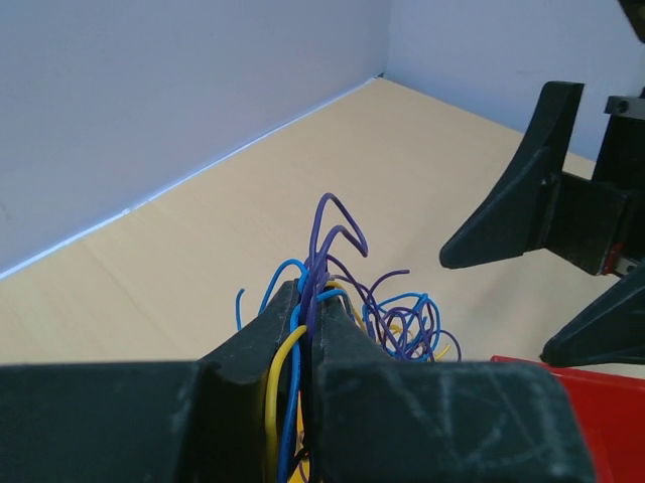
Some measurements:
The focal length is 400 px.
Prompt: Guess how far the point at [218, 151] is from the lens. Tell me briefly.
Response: That's 0.578 m.

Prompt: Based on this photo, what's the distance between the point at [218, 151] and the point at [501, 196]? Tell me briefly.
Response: Estimated: 0.453 m.

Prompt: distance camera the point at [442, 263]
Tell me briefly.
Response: Depth: 0.232 m.

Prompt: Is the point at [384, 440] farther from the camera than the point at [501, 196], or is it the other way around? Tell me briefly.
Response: My answer is the point at [501, 196].

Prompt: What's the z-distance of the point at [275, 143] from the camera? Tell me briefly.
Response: Approximately 0.613 m.

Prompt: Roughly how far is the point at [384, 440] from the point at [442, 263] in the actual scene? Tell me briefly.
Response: My estimate is 0.212 m.

